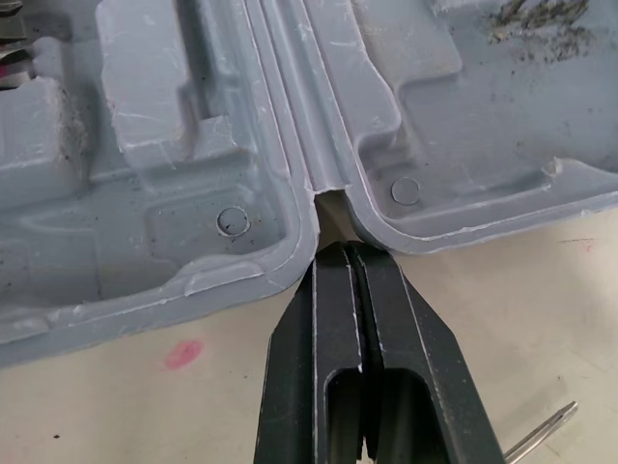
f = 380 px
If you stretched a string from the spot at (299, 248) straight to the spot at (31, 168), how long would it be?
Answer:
roughly 6.6 cm
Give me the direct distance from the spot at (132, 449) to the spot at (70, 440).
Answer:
roughly 1.5 cm
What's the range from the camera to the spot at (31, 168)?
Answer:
roughly 8.7 cm
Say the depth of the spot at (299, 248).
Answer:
roughly 7.8 cm
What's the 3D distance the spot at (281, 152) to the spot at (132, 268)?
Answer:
roughly 4.7 cm
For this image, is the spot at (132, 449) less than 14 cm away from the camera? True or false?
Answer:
true
